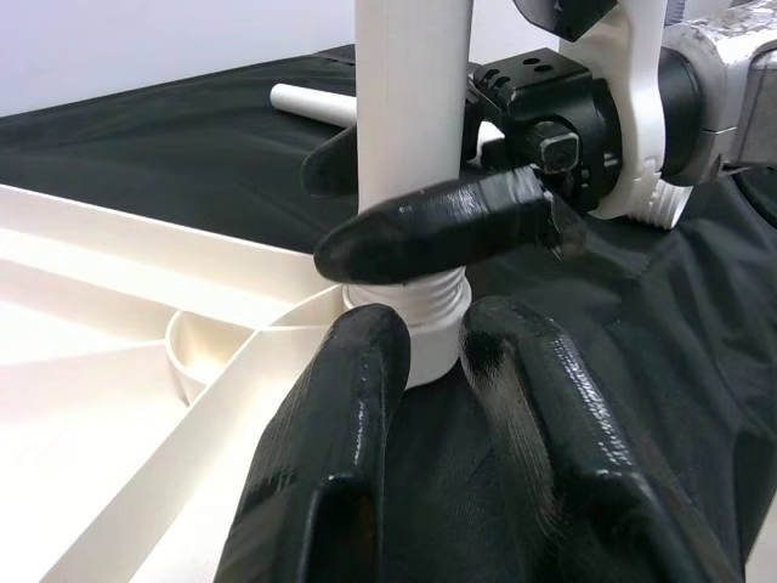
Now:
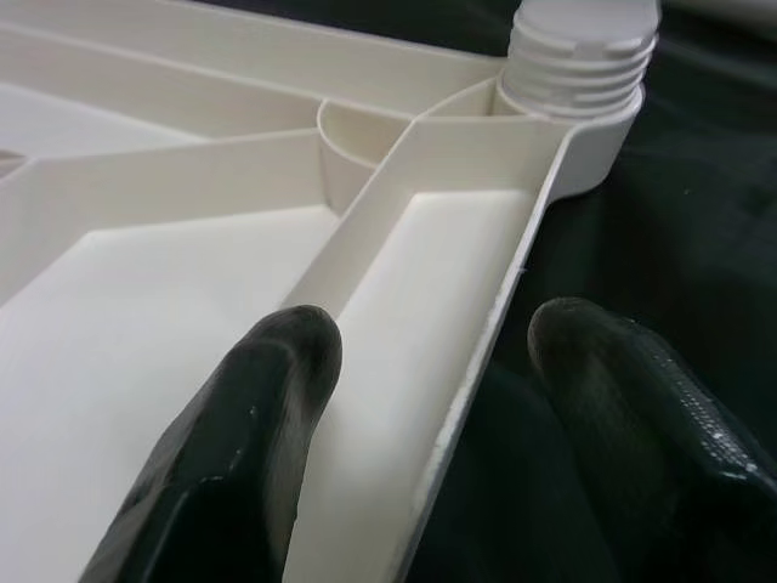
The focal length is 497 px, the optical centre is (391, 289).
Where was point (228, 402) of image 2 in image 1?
on the gripper
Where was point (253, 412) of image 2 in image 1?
on the gripper
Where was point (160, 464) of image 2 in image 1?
on the gripper
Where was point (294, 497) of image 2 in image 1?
on the gripper
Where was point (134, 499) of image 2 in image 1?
on the gripper
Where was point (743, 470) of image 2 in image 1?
on the gripper
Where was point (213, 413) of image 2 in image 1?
on the gripper
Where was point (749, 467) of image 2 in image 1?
on the gripper
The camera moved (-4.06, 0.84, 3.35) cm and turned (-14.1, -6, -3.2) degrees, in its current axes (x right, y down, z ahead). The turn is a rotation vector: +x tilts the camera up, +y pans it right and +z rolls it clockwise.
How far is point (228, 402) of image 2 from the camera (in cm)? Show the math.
In image 1: it moves with the camera, so can't triangulate
Estimated depth ≈ 6.2 cm
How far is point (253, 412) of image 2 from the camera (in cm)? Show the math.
In image 1: it moves with the camera, so can't triangulate
Estimated depth ≈ 6.3 cm
